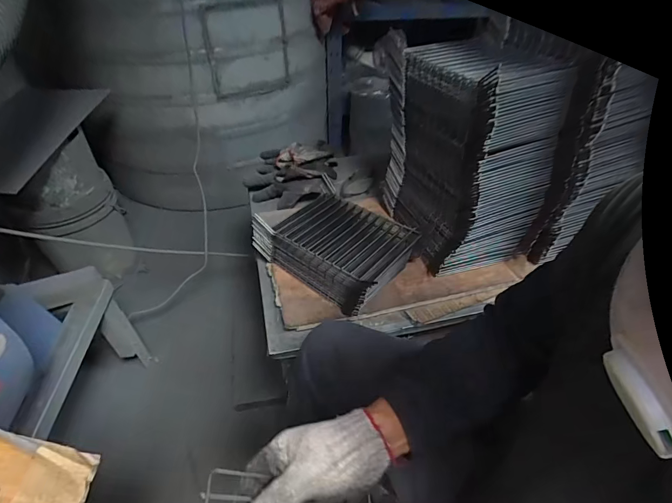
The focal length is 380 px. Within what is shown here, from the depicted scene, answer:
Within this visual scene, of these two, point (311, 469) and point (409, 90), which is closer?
point (311, 469)

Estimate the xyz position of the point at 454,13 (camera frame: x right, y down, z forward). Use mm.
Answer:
(752, -1520, 2399)

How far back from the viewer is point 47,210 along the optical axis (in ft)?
3.865

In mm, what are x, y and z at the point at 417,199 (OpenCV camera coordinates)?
(181, -114, 831)

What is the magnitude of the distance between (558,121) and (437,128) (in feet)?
0.690

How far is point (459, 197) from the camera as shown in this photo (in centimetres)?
70.2

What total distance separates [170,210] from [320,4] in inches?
48.17

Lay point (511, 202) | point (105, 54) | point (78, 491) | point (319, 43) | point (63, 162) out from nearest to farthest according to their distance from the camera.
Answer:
point (78, 491)
point (511, 202)
point (63, 162)
point (105, 54)
point (319, 43)

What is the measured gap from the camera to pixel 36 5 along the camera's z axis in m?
1.108

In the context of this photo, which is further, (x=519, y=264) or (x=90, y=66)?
(x=90, y=66)

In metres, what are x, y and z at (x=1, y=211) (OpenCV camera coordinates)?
(-1.096, -0.130, 1.235)

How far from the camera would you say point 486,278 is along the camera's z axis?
80.7cm

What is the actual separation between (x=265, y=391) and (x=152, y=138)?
1.119 meters

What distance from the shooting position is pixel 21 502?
0.265 meters

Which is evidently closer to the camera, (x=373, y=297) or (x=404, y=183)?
(x=373, y=297)

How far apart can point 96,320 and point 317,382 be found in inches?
27.58

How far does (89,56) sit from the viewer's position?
1263 mm

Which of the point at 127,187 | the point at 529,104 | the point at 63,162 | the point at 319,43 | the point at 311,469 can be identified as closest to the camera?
the point at 311,469

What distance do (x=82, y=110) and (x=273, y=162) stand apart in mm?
821

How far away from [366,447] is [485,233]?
1.726ft

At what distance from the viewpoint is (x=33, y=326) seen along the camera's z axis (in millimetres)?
771

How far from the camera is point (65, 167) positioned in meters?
1.118

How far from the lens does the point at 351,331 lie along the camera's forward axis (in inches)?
23.95
